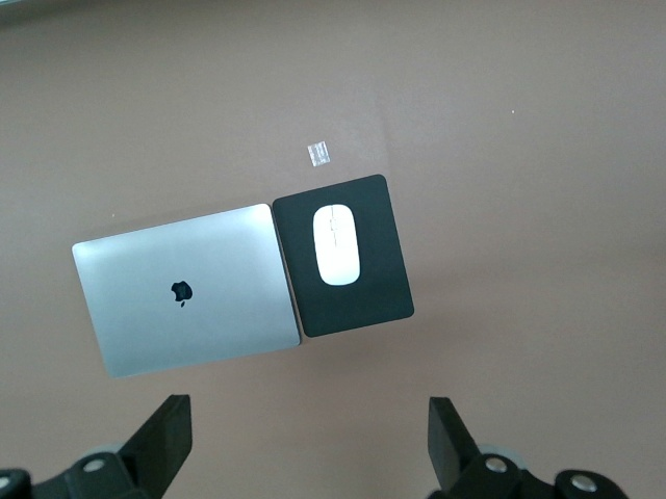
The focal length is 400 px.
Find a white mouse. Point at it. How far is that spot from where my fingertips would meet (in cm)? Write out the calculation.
Where the fingertips would meet: pixel (310, 406), depth ≈ 16.4 cm
White mouse: pixel (334, 229), depth ≈ 56.6 cm
Forward = object depth - fingertip depth = 56.6 - 16.4 = 40.2 cm
Right of the fingertips ≈ 0.8 cm
Down from the fingertips ≈ -9.7 cm
Straight-line distance = √(forward² + right² + down²) = √(40.2² + 0.8² + (-9.7)²) = 41.4 cm
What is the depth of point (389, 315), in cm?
58.0
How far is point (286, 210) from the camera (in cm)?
56.9
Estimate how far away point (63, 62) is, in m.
0.56
